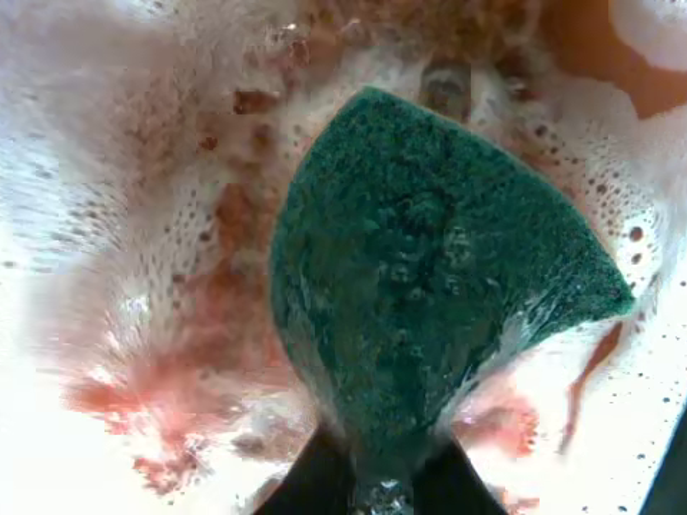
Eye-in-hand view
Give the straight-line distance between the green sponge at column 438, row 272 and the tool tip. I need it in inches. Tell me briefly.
Approximately 1.6 inches.
